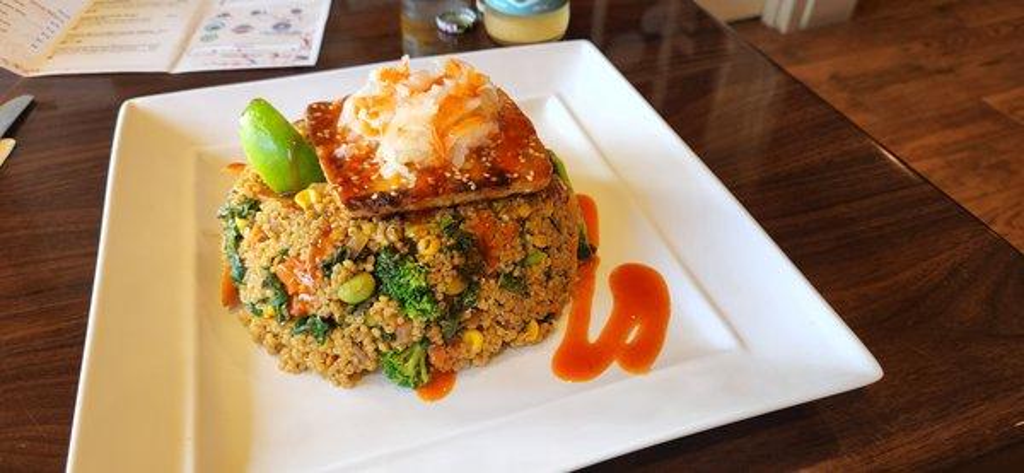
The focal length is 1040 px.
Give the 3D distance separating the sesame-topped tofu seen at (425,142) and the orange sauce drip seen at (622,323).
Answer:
approx. 11.0 cm
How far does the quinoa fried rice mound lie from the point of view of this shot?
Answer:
approx. 39.6 cm
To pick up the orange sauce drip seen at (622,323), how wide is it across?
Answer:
approx. 4.0 cm
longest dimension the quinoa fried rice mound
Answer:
approx. 13.3 cm
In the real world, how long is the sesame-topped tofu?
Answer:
approx. 9.1 cm
